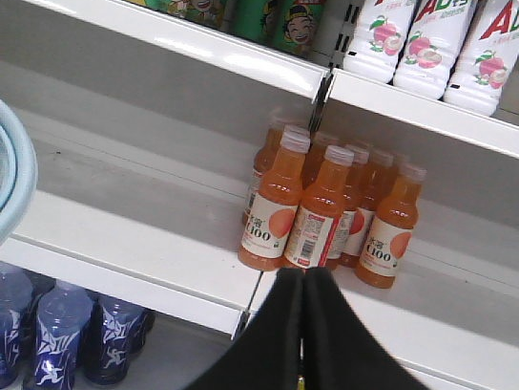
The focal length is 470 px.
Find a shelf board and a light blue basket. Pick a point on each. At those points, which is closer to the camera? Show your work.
Shelf board: at (282, 71), depth ~ 48.2 cm
Light blue basket: at (17, 156), depth ~ 24.8 cm
Depths: 24.8 < 48.2
Closer to the camera: light blue basket
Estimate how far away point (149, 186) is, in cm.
82.8
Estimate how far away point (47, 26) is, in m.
0.833
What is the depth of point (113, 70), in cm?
84.6
